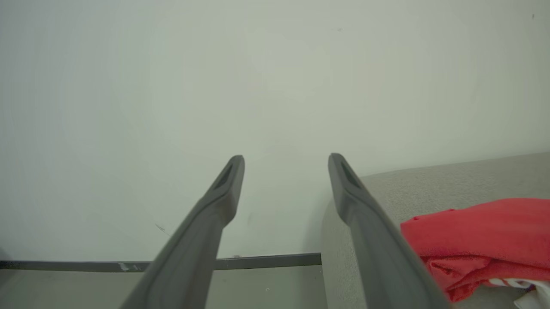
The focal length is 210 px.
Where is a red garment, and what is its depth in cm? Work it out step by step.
Pixel: (481, 235)
Endpoints: (473, 206), (489, 285)
Apparent size = sqrt((489 - 473)^2 + (285 - 206)^2) = 81 px
Physical size: about 6.3 cm
Distance from the camera = focal length * physical size / apparent size = 210 * 6.3 / 81 = 16.3 cm
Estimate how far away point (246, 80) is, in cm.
38.0
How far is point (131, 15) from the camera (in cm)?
34.0
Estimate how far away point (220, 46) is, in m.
0.357
